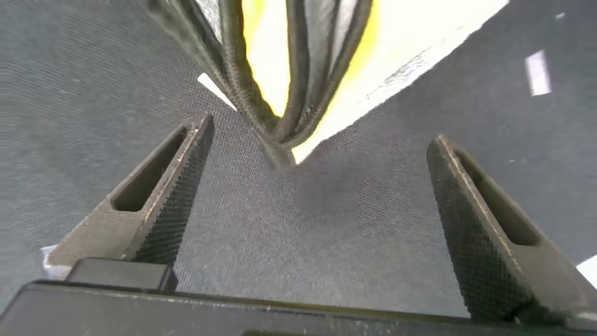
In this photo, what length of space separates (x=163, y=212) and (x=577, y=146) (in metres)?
0.277

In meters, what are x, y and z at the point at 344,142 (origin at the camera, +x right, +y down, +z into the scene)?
(0.033, -0.015, 0.190)

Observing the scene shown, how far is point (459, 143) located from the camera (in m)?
0.202

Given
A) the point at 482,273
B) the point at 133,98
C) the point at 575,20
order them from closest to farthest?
the point at 482,273 → the point at 133,98 → the point at 575,20

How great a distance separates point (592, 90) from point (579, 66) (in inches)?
0.81

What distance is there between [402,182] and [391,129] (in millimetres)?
37

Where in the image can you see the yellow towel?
(270, 56)

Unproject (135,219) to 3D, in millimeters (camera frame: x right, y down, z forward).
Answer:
(-41, 14, 79)

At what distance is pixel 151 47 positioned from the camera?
0.542 feet

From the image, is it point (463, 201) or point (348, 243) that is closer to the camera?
point (463, 201)

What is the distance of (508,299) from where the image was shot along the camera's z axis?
7.4 cm

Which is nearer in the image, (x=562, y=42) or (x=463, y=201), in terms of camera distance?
(x=463, y=201)

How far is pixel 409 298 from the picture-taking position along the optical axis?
0.707 ft

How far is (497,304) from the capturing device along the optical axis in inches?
3.08

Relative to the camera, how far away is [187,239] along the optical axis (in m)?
0.186

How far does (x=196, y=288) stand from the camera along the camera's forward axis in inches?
7.57

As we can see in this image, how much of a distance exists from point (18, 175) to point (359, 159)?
0.198m

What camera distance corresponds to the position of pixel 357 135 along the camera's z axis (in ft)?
0.624
